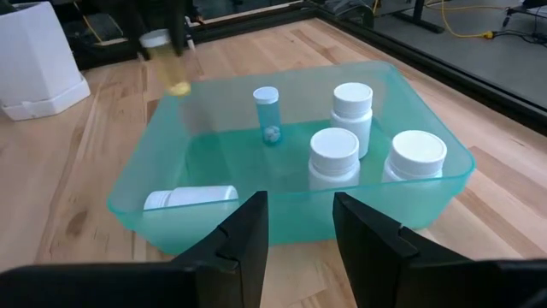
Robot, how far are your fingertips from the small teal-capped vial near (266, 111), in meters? 0.191m
